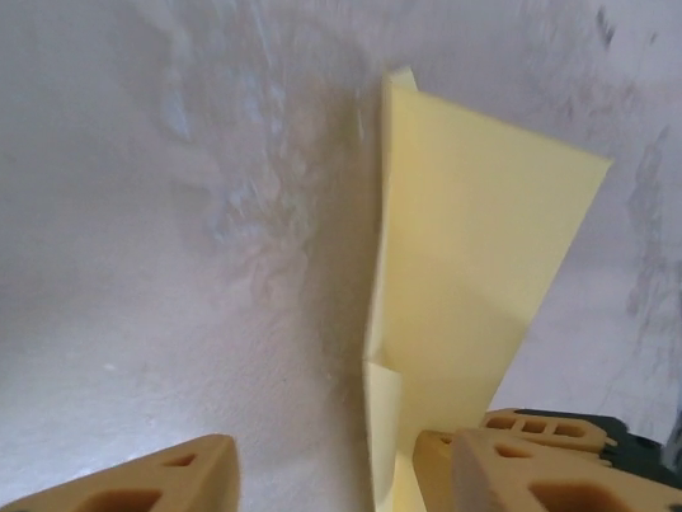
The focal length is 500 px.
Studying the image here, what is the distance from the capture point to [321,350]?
0.177 metres

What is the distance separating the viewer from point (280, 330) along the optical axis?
16.3 centimetres

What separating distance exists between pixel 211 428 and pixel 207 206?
0.219 feet

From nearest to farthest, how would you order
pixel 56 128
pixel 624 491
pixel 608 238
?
pixel 624 491, pixel 56 128, pixel 608 238

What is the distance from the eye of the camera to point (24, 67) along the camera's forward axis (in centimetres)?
10.8

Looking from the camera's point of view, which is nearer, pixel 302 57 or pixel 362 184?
pixel 302 57

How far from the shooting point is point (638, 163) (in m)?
0.400

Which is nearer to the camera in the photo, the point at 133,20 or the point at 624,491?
the point at 624,491

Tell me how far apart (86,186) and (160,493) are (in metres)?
0.080

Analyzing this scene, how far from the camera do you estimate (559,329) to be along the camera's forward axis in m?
0.320

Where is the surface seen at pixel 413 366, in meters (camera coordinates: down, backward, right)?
(0.039, -0.175, 0.026)

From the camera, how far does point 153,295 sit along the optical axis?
0.132 m

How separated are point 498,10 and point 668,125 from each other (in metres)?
0.305

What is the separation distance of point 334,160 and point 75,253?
0.292 ft

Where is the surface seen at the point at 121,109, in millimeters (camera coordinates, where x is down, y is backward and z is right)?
(-36, -123, -55)

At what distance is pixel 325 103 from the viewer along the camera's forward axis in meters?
0.169

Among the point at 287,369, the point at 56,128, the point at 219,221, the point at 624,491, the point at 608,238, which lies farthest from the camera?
the point at 608,238

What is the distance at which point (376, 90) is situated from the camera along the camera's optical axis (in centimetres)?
18.5

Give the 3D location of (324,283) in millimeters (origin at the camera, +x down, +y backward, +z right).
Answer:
(10, -175, -6)

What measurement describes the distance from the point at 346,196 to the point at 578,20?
219mm

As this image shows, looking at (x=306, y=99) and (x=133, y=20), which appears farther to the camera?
(x=306, y=99)

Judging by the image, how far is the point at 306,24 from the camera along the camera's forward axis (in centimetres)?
16.0

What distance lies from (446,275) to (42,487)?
12.7 centimetres
